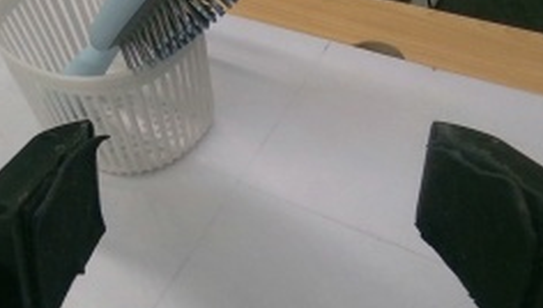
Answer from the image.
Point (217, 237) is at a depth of 28.9 cm.
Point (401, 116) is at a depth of 34.4 cm.
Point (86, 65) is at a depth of 25.2 cm.
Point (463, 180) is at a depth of 9.0 cm.
